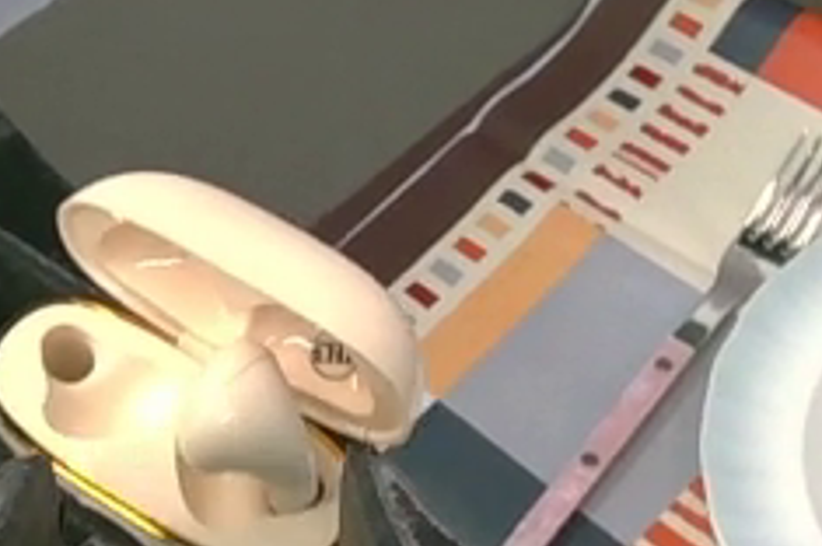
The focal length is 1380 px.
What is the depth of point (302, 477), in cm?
16.6
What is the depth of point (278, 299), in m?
0.16
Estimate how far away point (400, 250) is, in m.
0.57
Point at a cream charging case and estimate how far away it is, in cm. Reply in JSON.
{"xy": [201, 267], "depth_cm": 17.5}
